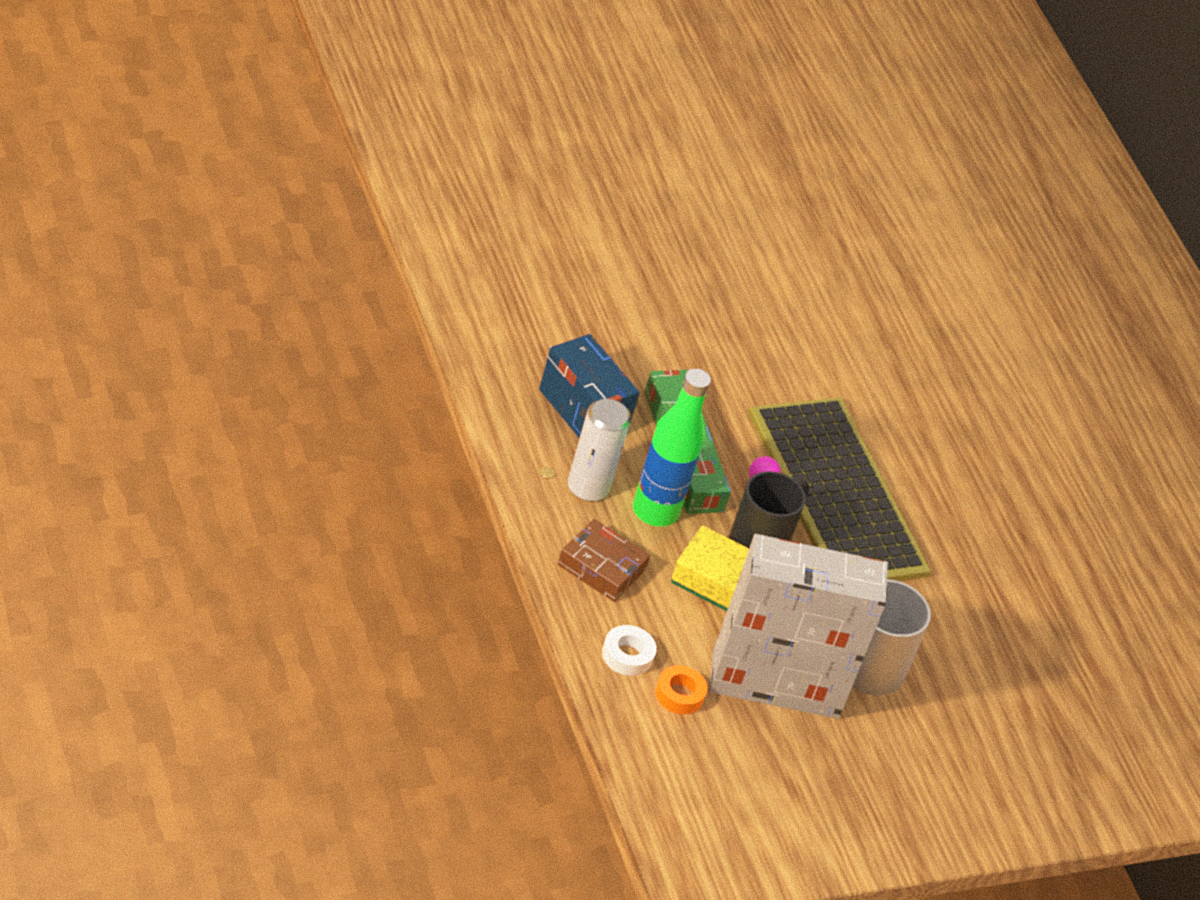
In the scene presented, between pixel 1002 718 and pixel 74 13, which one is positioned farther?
pixel 74 13

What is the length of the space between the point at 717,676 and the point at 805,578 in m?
0.191

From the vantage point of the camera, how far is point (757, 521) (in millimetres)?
3912

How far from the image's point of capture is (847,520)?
4026 millimetres

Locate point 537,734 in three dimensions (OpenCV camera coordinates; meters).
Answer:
(-0.093, 0.423, 4.826)

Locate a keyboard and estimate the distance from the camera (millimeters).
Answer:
(839, 484), 4069 millimeters

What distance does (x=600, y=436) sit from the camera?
12.784 ft

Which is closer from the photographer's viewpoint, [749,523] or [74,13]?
[749,523]

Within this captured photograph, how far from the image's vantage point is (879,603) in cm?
367.3

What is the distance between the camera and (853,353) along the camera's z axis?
4.264m

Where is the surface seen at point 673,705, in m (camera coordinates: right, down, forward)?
(0.085, 0.297, 3.767)

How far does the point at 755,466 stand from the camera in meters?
4.036

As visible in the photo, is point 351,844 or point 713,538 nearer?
point 713,538

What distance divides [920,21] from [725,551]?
47.42 inches

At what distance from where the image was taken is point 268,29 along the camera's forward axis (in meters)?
5.821

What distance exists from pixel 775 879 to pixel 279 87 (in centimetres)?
248.3

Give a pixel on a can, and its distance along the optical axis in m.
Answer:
[599, 449], 3.911 m

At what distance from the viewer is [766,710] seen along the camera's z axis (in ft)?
12.489

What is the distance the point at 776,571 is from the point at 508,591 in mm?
1386
